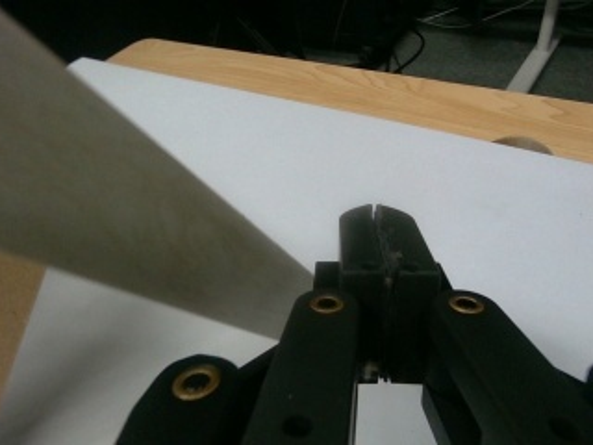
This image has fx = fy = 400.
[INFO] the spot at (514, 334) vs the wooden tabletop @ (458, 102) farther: The wooden tabletop @ (458, 102)
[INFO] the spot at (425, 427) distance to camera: 6.7 inches
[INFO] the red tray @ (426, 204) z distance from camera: Not in this picture
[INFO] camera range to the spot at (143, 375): 8.7 inches
